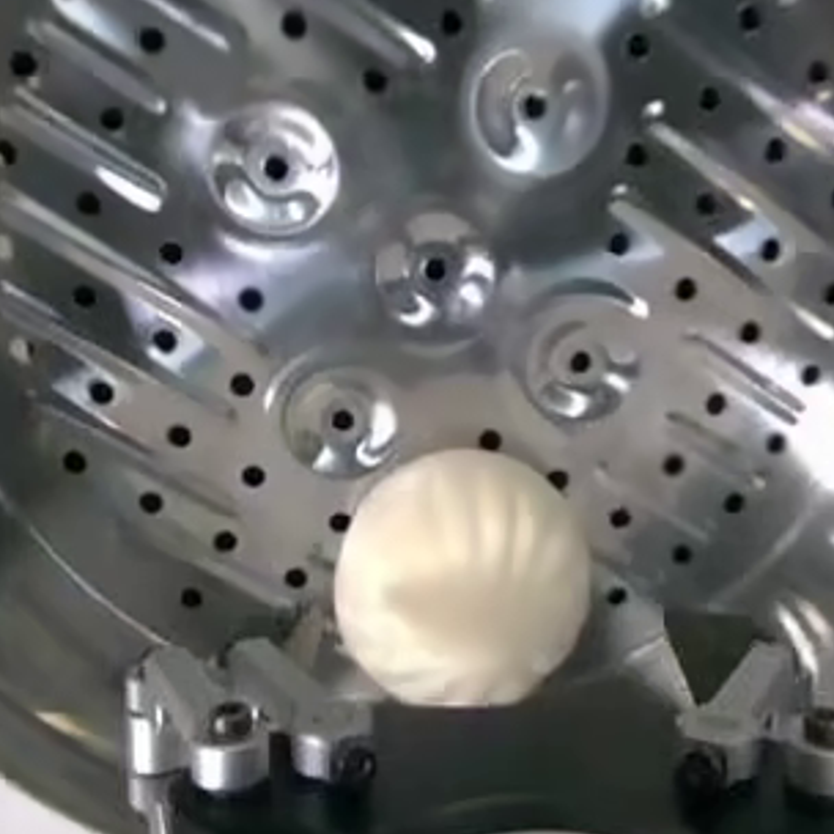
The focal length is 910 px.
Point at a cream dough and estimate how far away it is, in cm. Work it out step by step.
Location: (465, 555)
Endpoints: (336, 577), (588, 577)
Size in pixels = 588 - 336 = 252 px
Physical size ≈ 7.2 cm
Depth = focal length × physical size / size in pixels = 910 × 7.2 / 252 = 26.0 cm
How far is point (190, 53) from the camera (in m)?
0.23
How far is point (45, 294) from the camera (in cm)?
25.0
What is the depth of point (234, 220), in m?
0.25
